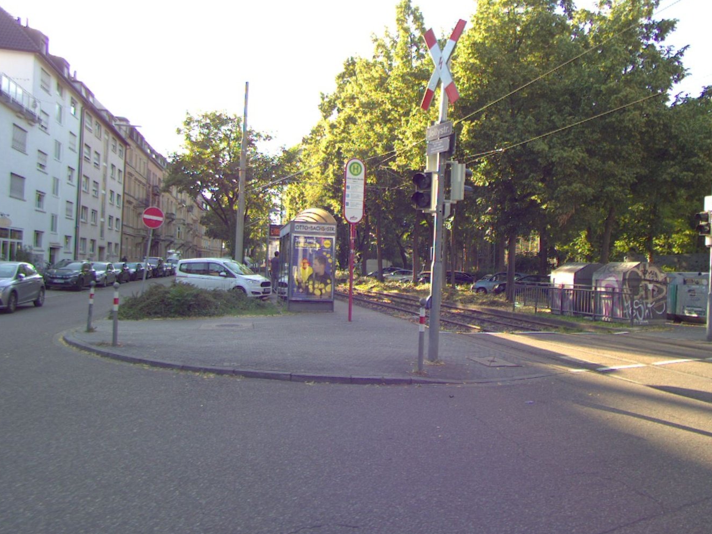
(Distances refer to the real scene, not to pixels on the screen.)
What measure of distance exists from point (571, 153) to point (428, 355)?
550 inches

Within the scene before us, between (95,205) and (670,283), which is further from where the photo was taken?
(95,205)

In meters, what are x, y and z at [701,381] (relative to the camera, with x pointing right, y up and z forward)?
(4.69, -1.50, 7.35)

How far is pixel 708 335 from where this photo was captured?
536 inches

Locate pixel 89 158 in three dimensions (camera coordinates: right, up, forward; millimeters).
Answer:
(-25275, 9903, 48871)

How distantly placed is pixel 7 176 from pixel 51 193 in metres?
8.09

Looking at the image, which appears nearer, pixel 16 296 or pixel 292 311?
pixel 292 311

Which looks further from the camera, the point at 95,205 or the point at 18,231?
the point at 95,205

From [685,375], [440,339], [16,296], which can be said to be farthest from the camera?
[16,296]

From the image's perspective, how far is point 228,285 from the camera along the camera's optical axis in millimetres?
18931

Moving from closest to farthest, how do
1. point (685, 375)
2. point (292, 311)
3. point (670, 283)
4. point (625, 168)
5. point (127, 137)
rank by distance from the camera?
1. point (685, 375)
2. point (292, 311)
3. point (670, 283)
4. point (625, 168)
5. point (127, 137)

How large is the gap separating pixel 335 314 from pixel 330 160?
28687mm

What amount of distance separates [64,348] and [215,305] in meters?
6.48

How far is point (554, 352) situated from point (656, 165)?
52.3ft

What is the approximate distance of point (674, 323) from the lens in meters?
16.0

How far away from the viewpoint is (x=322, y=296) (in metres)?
15.5

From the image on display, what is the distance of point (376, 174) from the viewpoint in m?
31.6

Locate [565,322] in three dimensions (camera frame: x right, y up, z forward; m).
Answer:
(6.49, -1.66, 16.57)

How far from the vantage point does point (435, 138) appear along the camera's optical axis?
8115 mm

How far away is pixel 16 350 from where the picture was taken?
7.74m

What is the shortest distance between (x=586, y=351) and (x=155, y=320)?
9.00 m

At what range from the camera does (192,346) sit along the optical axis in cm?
838

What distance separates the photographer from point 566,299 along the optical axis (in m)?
17.4
